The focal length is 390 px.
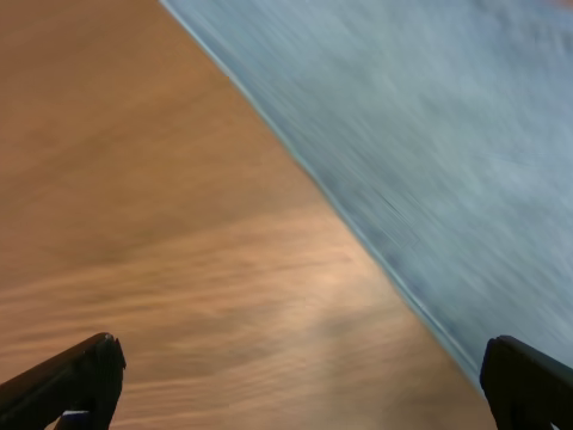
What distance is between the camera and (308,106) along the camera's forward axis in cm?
26.2

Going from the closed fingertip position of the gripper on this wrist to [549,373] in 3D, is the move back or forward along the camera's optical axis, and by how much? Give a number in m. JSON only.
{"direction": "back", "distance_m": 0.026}

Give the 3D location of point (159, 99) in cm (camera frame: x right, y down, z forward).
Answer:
(-9.6, -8.8, 29.8)

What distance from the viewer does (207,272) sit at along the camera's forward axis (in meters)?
0.260

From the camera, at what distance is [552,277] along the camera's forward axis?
20.4 cm

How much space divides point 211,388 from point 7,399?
0.651 feet

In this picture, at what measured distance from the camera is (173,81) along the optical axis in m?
0.297

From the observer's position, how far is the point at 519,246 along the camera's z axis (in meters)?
0.211

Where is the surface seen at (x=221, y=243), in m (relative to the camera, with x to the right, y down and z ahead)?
(-0.043, 0.019, 0.261)

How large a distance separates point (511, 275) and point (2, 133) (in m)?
0.400

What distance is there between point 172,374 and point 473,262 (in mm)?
200

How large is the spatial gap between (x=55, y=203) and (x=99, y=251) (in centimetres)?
5.9

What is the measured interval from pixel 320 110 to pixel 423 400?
0.187 m

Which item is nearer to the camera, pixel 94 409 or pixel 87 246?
pixel 94 409

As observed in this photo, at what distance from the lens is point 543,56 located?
22.4cm

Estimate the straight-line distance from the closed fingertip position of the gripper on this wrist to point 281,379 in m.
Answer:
0.154

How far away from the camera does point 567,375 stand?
0.068 metres

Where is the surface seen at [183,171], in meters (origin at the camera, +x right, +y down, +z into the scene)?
(-0.073, -0.031, 0.280)

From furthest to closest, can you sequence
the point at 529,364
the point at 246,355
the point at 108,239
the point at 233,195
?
the point at 108,239, the point at 233,195, the point at 246,355, the point at 529,364

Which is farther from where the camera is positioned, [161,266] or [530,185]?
[161,266]

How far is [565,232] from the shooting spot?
0.675ft

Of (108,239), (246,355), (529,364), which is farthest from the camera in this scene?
(108,239)

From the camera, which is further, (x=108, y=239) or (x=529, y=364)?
(x=108, y=239)

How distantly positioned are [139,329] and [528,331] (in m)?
0.239

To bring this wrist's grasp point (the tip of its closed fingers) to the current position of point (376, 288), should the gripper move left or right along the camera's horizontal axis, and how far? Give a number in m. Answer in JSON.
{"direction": "right", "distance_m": 0.050}

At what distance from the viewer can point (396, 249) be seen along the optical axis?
23.0 cm

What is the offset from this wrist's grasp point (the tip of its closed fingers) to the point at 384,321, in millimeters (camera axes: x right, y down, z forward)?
(54, 28, 129)
